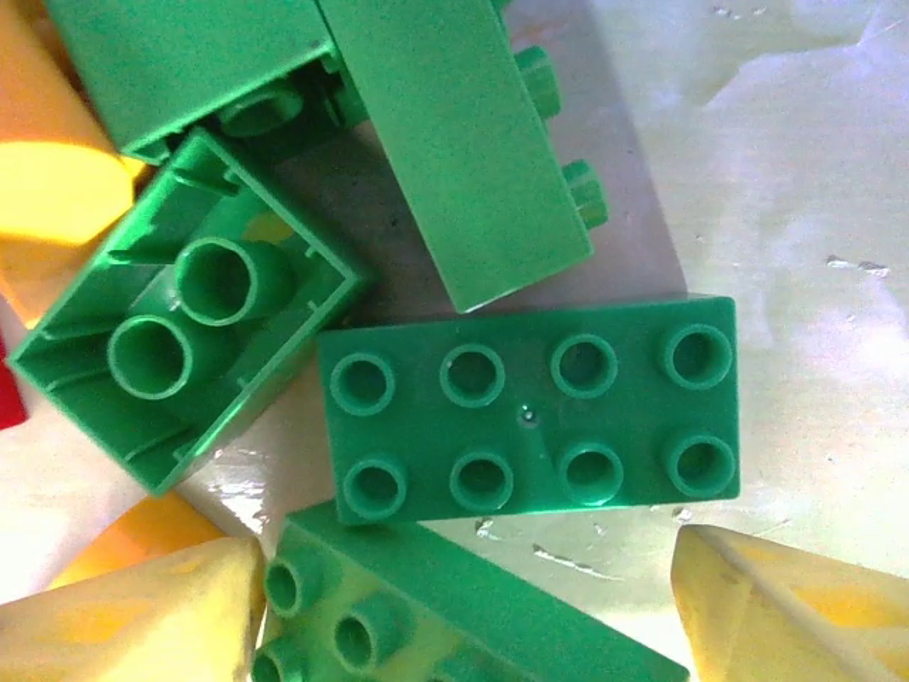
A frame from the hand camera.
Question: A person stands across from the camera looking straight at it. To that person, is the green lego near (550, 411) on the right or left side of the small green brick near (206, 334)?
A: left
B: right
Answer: A: left

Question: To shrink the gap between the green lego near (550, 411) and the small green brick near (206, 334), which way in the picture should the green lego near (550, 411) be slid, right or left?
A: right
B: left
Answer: B: left

